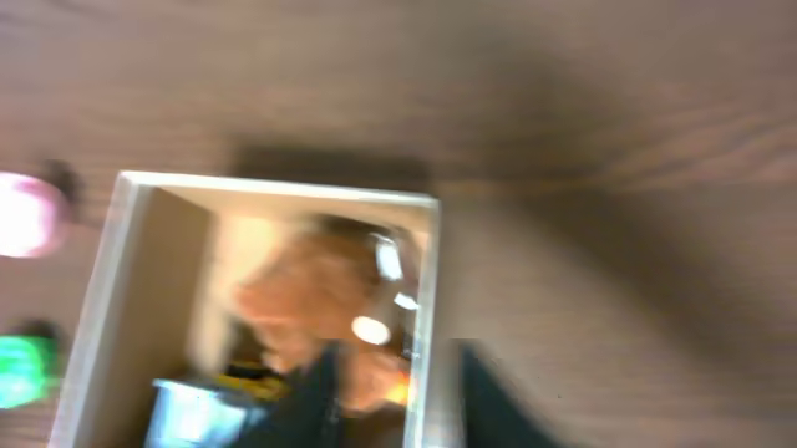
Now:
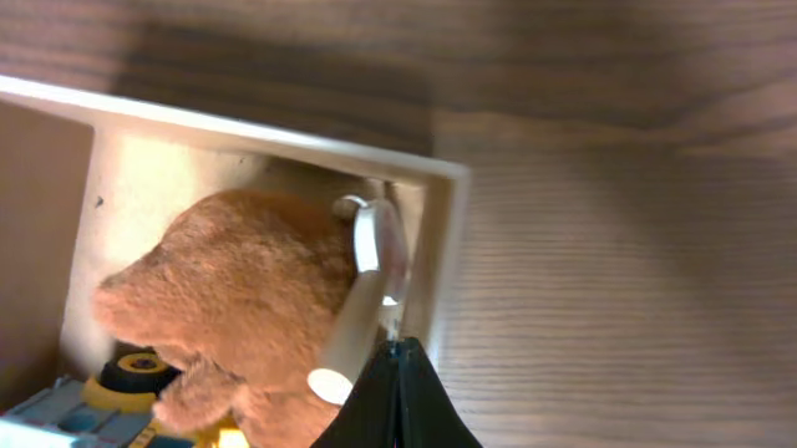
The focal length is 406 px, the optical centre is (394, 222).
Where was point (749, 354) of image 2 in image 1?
[694, 336]
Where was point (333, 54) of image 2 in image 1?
[362, 153]
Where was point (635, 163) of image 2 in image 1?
[576, 202]
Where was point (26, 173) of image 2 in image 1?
[182, 239]
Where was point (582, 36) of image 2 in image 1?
[524, 125]
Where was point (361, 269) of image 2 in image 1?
[387, 275]
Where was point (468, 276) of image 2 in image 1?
[467, 292]
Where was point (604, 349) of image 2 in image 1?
[578, 340]
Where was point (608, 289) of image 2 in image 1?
[573, 293]
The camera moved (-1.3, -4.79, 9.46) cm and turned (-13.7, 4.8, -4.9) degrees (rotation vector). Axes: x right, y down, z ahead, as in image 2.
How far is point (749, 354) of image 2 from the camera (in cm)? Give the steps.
In image 1: (694, 336)
Lens distortion: small
With the camera's turn undone = (694, 336) rotated by (13.7, -4.8, 4.9) degrees = (628, 254)
Shift in x = 628 - 749 = -121 px
Pixels from centre = 628 - 394 = 234 px
Depth = (focal length * move right - pixels from centre * move ahead) / shift = (406 * (-1.3) - 234 * 9.46) / (-121) = (-527.8 - 2213.64) / (-121) = -2741.44 / (-121) = 22.7 cm
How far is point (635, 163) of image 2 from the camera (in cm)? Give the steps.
In image 1: (576, 202)
Lens distortion: small
With the camera's turn undone = (576, 202) rotated by (13.7, -4.8, 4.9) degrees = (547, 119)
Shift in x = 547 - 635 = -88 px
Pixels from centre = 547 - 394 = 153 px
Depth = (focal length * move right - pixels from centre * move ahead) / shift = (406 * (-1.3) - 153 * 9.46) / (-88) = (-527.8 - 1447.38) / (-88) = -1975.18 / (-88) = 22.4 cm
